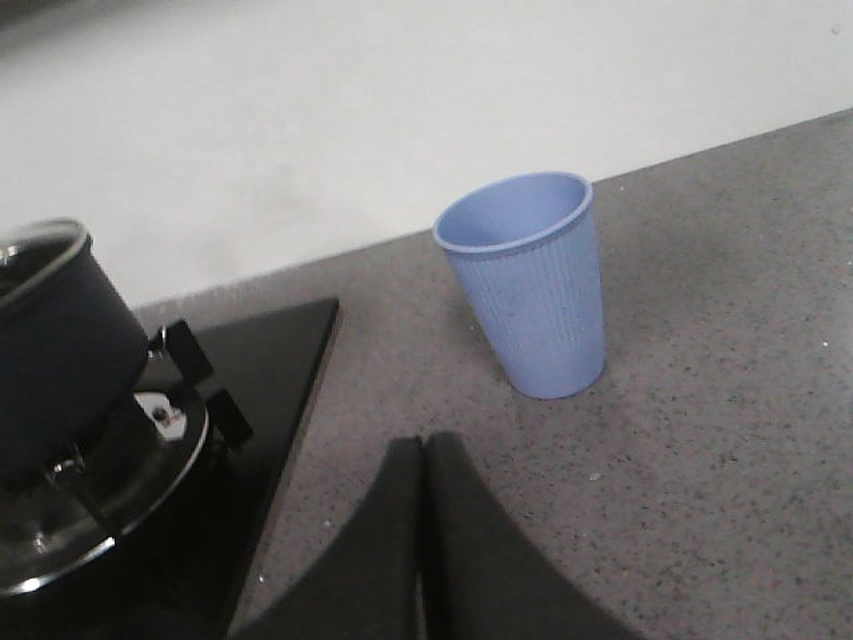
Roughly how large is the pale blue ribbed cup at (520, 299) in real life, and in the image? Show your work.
True span ≈ 12.0 cm
Edges: (510, 178), (529, 395)
Span in the image = √((529 - 510)² + (395 - 178)²) = 218 px
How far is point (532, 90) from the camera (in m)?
0.546
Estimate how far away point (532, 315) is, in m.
0.322
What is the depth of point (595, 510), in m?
0.294
